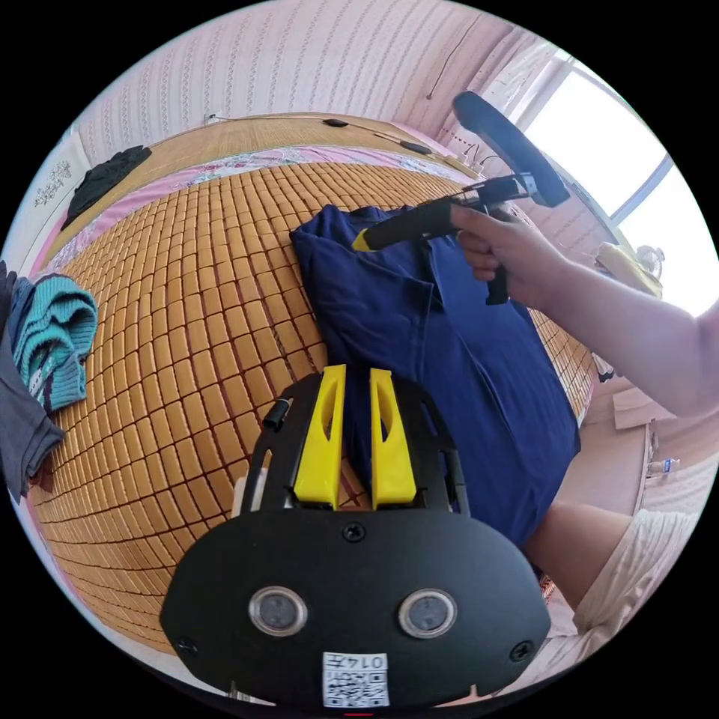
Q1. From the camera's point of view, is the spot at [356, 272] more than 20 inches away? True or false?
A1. false

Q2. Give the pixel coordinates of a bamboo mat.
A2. [195, 299]

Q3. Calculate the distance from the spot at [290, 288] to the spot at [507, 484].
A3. 19.4 inches

